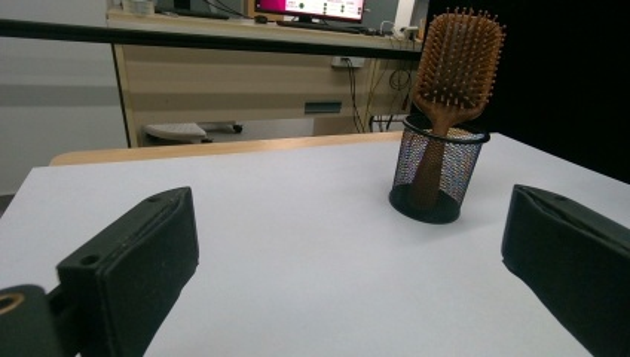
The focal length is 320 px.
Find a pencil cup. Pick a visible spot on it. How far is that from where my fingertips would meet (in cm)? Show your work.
Where the fingertips would meet: pixel (342, 199), depth ≈ 11.4 cm
Pencil cup: pixel (436, 158), depth ≈ 32.1 cm
Ahead = object depth - fingertip depth = 32.1 - 11.4 = 20.7 cm
Right of the fingertips ≈ 11.0 cm
Down from the fingertips ≈ -2.8 cm
Total distance = √(ahead² + right² + down²) = √(20.7² + 11.0² + (-2.8)²) = 23.6 cm
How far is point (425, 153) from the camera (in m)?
0.324
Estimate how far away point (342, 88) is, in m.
1.655
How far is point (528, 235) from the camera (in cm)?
8.3
